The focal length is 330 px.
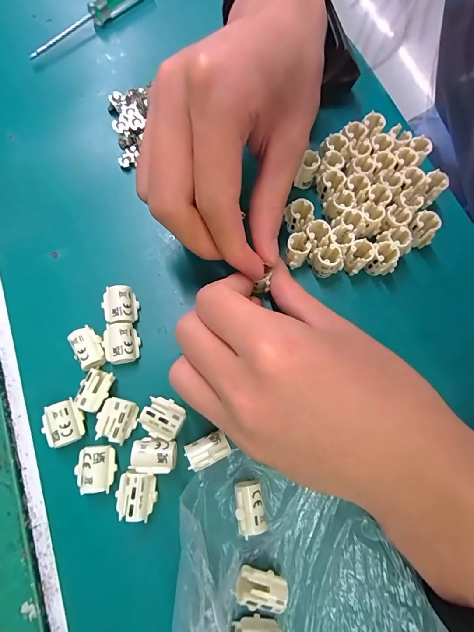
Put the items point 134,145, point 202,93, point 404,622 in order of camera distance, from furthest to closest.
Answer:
point 134,145
point 404,622
point 202,93

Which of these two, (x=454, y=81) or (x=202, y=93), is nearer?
(x=202, y=93)

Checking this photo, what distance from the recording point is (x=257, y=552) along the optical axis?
0.549 feet

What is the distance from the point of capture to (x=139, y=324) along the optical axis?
20.5 cm

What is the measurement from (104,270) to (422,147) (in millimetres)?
222

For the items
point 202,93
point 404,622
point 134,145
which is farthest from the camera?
point 134,145

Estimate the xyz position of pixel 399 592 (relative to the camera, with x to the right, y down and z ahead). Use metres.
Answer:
(0.080, 0.136, 0.164)

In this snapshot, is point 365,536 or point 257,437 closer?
point 257,437

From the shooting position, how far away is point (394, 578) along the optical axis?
166mm

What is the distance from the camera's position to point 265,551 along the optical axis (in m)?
0.169

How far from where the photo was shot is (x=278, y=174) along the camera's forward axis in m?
0.173

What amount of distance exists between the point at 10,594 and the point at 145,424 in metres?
0.099

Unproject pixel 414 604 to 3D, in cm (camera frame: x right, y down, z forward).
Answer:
(8.6, 13.9, 16.1)

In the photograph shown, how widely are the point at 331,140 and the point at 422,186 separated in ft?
0.216

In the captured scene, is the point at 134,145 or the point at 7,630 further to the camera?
the point at 134,145

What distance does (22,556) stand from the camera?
171mm

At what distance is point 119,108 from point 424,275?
0.796 ft

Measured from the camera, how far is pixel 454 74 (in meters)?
0.251

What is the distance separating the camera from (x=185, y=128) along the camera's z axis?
0.148 meters

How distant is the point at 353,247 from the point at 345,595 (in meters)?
0.182

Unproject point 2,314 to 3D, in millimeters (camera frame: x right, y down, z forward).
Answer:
(-144, -1, 208)

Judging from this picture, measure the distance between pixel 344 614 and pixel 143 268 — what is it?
21.5cm

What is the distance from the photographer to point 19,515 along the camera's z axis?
17.7 cm
